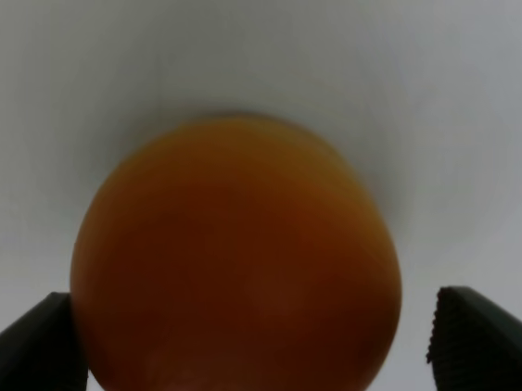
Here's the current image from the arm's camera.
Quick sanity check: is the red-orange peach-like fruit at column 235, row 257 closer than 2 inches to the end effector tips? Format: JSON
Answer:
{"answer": true}
